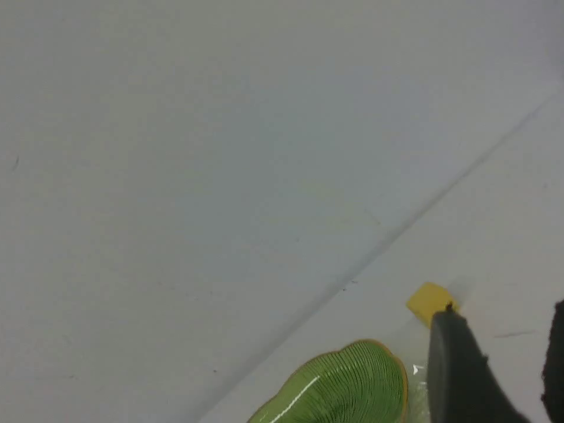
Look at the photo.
Q1. Camera distance of the spot at pixel (56, 56)?
A1. 26.0 in

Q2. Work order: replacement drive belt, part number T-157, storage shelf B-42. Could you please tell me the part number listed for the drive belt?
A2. T-157

Q3. Depth reading at the spot at pixel (466, 189)?
A3. 29.5 in

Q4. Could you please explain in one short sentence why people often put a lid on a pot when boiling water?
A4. A lid traps heat, so the water boils faster.

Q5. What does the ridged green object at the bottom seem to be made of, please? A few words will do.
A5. Possibly shiny plastic

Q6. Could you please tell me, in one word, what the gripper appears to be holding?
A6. Nothing

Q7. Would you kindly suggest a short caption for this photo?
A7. Objects on a pale surface near a gripper

Q8. Please tell me the depth of the yellow cube near (428, 301) as seen from the camera.
A8. 20.6 in

